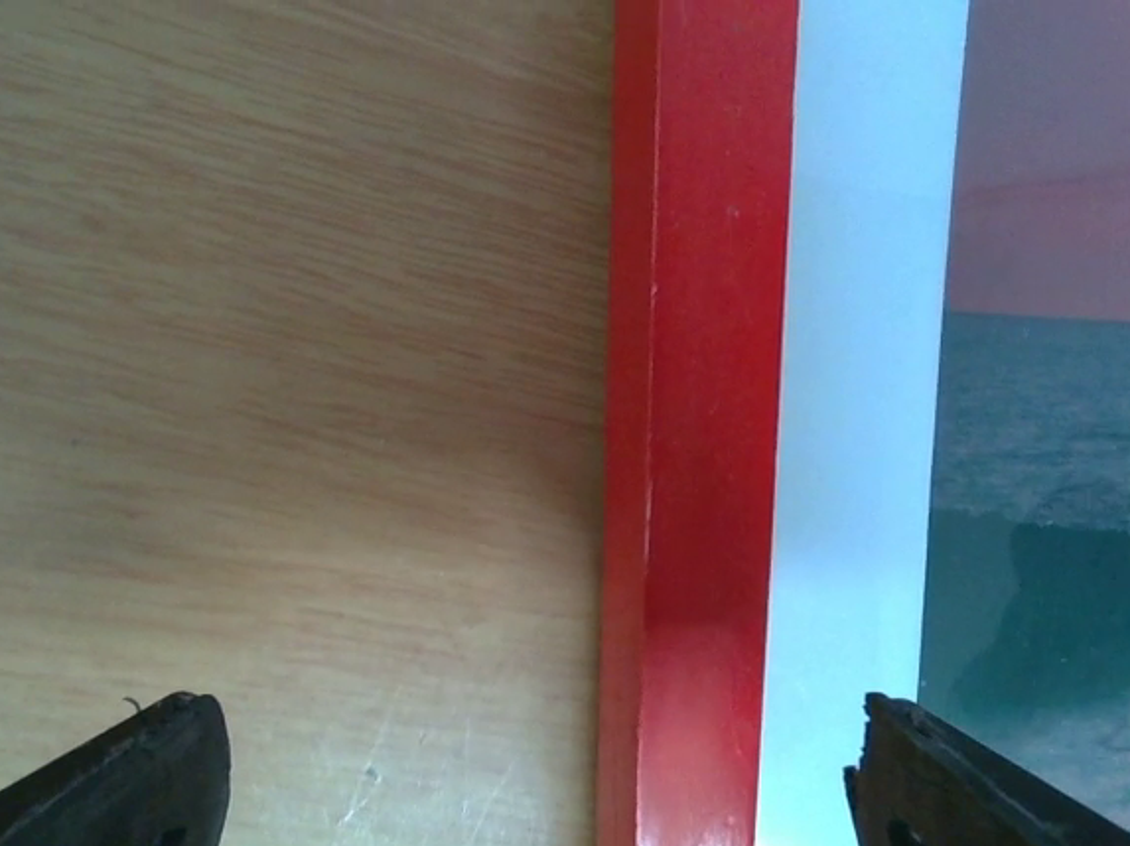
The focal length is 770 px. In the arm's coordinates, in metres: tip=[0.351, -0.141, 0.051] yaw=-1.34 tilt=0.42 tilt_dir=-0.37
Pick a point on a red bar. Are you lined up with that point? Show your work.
Red bar: at (705, 70)
Spot straight below the gripper: (481, 634)
Offset right in the image ≈ 0.027 m
Offset up in the image ≈ 0.087 m
Image right, in the arm's axes = (cos(yaw), sin(yaw)) = (cos(-1.34), sin(-1.34)) = (0.229, -0.973)
Image up, in the arm's axes = (-sin(yaw), cos(yaw)) = (0.973, 0.229)
Move = offset right × image right + offset up × image up = 0.027 × (0.229, -0.973) + 0.087 × (0.973, 0.229) = (0.091, -0.006) m
New position = tip + move = (0.351, -0.141) + (0.091, -0.006) = (0.442, -0.147) m
Distance to move = √(0.091² + (-0.006)²) = 0.091 m
Lined up (within 0.02 m)? 0.091 ≥ 0.02, so no
